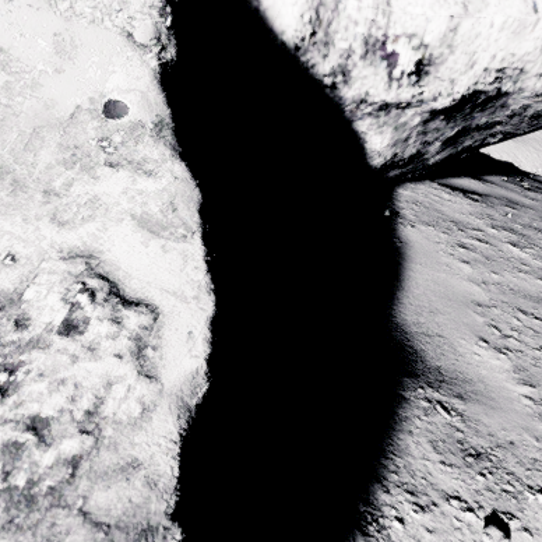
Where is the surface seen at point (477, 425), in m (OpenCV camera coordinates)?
(0.76, 0.55, 1.74)

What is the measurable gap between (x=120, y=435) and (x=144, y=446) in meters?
0.05

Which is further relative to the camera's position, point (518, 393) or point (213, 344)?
point (518, 393)

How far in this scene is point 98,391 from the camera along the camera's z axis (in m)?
0.89

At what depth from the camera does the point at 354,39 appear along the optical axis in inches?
100

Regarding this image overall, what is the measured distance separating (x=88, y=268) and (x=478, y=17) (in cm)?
274

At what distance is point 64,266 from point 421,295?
193 cm

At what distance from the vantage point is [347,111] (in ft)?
9.69

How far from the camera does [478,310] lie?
244cm

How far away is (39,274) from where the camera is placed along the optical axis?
3.41ft

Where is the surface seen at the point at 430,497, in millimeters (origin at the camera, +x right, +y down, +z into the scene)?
(494, 680, 1494)

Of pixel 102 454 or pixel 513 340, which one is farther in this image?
pixel 513 340

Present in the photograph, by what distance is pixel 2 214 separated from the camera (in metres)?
1.13

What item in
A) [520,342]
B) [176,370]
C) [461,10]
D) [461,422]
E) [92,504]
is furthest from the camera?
[461,10]

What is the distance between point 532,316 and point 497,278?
39cm

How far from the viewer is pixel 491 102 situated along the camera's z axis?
10.2 ft

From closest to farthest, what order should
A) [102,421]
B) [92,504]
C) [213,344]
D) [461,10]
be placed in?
[92,504] → [102,421] → [213,344] → [461,10]

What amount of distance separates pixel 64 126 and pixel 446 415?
1667 millimetres

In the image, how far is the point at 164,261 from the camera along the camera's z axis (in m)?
1.11

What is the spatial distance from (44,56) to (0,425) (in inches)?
41.8

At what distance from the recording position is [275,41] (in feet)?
7.76

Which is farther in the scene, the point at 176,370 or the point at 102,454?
the point at 176,370

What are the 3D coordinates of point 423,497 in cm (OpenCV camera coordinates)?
(47, 68, 149)
